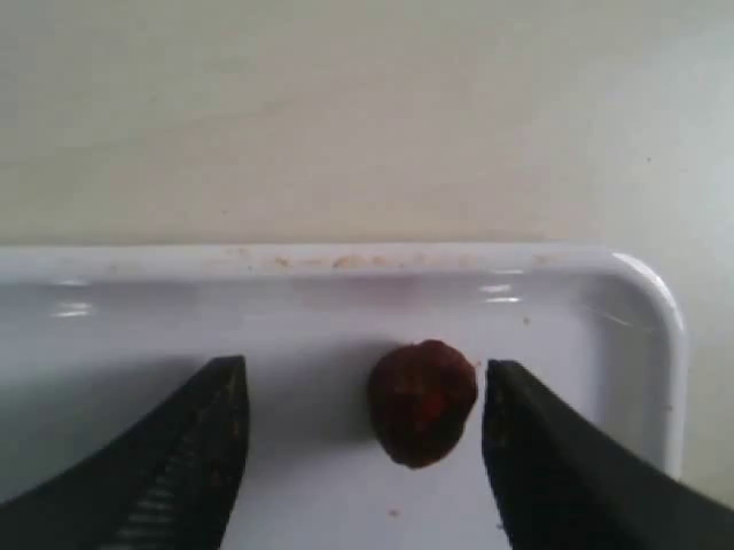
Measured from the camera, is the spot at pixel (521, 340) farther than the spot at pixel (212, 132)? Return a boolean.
True
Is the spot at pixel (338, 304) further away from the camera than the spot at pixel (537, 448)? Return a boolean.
True
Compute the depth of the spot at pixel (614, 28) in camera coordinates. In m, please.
0.146
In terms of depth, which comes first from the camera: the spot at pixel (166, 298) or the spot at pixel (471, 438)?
spot at pixel (166, 298)
